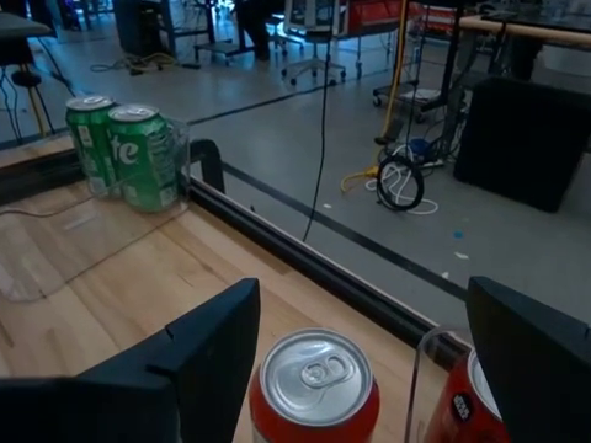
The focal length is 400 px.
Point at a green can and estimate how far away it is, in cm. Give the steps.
Pixel: (139, 129)
Edge pixels: (140, 105), (147, 211)
Span in the image = sqrt((147 - 140)^2 + (211 - 105)^2) = 106 px
Actual span: about 12.9 cm
Distance from the camera = focal length * actual span / span in the image = 400 * 12.9 / 106 = 48.7 cm
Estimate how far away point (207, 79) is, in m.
4.09
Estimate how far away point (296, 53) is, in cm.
493.2
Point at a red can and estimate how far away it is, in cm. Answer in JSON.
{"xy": [312, 389], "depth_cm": 18.6}
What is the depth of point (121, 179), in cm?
49.0
